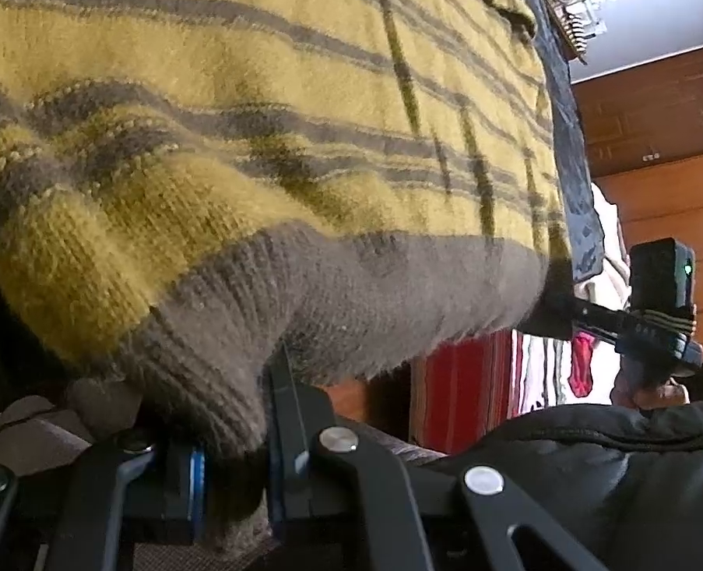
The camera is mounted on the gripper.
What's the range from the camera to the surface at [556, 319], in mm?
The surface at [556, 319] is at a depth of 376 millimeters.
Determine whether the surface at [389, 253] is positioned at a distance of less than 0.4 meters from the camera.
yes
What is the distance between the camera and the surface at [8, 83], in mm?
In camera coordinates, the surface at [8, 83] has a depth of 79 millimeters.
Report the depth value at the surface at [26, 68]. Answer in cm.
From the viewpoint of this photo, the surface at [26, 68] is 8.5 centimeters away.
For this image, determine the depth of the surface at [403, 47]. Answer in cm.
The surface at [403, 47] sits 23.5 centimeters from the camera.
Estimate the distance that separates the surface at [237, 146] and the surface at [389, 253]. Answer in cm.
The segment joining the surface at [237, 146] and the surface at [389, 253] has a length of 7.7 centimeters.
